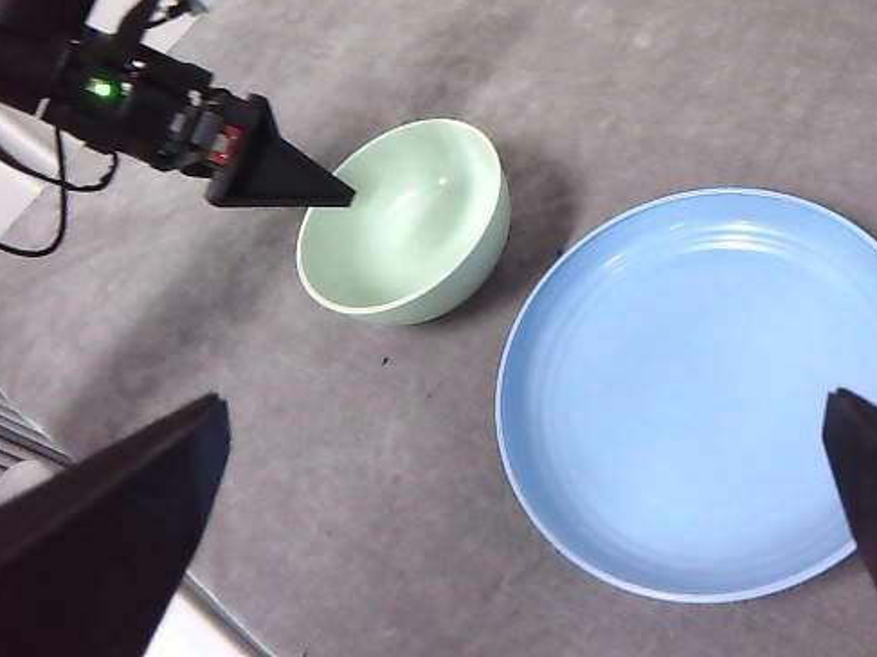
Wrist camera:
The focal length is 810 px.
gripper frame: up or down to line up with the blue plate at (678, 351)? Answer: For pointing at the blue plate at (678, 351), the required vertical shift in the end effector's frame is down.
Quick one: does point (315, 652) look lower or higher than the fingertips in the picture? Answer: In the picture, point (315, 652) appears lower than the fingertips.
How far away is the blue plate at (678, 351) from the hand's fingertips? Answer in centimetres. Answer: Measured from the fingertips, the blue plate is 28.8 centimetres away.
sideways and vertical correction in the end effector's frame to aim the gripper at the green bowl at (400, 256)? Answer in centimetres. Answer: Aligning the claw with the green bowl at (400, 256) in the gripper's frame takes 7.8 centimetres left and 13.1 centimetres down.
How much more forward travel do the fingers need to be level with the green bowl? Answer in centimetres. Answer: The along-axis distance from the fingertips to the green bowl works out to 36.0 centimetres.
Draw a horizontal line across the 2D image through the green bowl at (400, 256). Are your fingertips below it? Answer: Yes.
